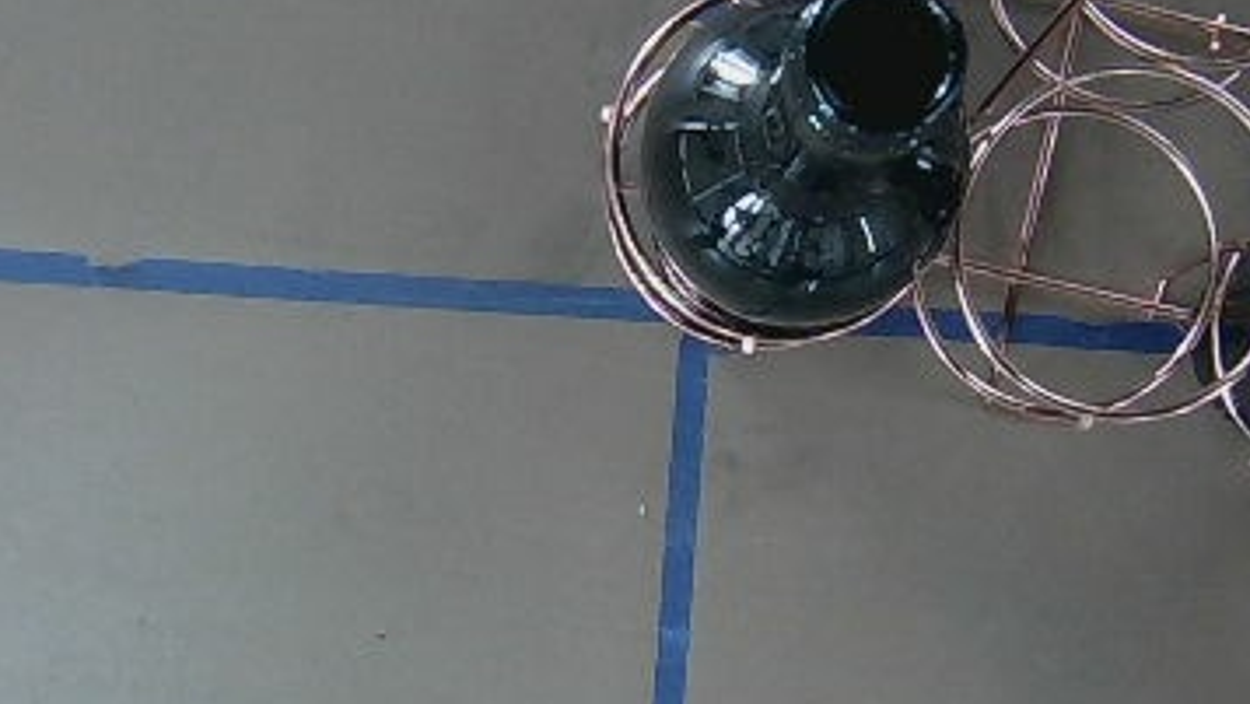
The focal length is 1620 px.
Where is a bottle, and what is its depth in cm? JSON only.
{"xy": [866, 159], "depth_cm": 26.2}
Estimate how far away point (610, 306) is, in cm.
50.8
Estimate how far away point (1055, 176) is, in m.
0.507
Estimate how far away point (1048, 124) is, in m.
0.505
